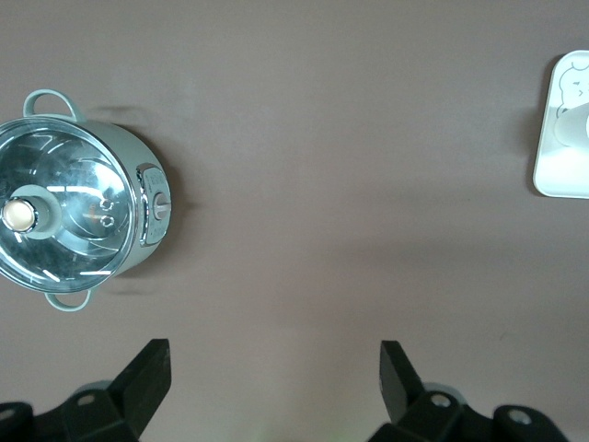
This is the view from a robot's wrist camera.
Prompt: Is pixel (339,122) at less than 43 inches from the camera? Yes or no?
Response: Yes.

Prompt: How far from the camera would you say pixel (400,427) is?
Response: The camera is separated from pixel (400,427) by 3.4 inches.

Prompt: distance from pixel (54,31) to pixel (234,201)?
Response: The direct distance between pixel (54,31) and pixel (234,201) works out to 15.2 inches.

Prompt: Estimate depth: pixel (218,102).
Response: Pixel (218,102) lies at roughly 22.5 inches from the camera.

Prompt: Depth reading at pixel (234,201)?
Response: Judging by eye, pixel (234,201) is 23.6 inches from the camera.

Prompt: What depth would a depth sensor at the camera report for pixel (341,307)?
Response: The depth of pixel (341,307) is 24.8 inches.

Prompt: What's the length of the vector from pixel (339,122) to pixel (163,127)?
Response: The segment joining pixel (339,122) and pixel (163,127) has a length of 11.3 inches.

